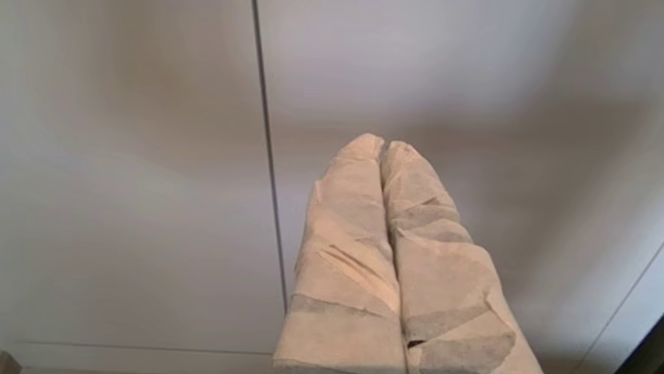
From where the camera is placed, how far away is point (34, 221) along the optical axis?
709 mm

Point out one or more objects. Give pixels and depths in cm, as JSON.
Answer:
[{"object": "white cabinet doors", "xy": [90, 81], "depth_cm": 55.2}]

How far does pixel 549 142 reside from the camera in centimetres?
61.4

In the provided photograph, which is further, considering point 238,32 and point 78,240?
point 78,240

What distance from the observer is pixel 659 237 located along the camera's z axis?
73.4 centimetres

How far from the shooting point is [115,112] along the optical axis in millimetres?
581

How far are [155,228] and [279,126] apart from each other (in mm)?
225

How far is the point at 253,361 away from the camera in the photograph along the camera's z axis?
1007mm

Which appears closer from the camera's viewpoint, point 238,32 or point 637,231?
point 238,32

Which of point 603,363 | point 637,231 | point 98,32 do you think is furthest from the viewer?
point 603,363

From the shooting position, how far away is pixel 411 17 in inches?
19.89

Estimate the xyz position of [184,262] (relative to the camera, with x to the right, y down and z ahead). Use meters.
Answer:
(-0.184, 0.093, 0.779)

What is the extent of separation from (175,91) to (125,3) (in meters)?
0.094

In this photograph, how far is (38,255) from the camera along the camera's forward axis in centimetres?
76.2

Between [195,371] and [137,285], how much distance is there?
0.934ft

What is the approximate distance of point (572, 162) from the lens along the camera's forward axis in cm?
63.6

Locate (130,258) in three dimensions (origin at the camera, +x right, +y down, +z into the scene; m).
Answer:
(-0.248, 0.088, 0.770)

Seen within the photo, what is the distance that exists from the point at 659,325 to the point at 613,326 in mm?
90
